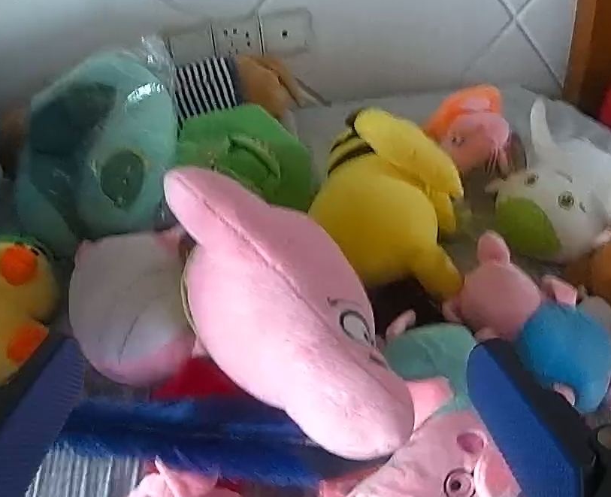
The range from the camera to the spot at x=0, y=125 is 61.4 cm.
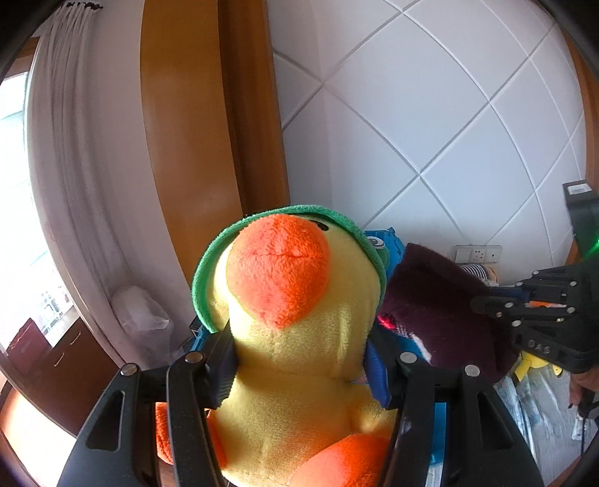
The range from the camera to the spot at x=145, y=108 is 47.1 cm.
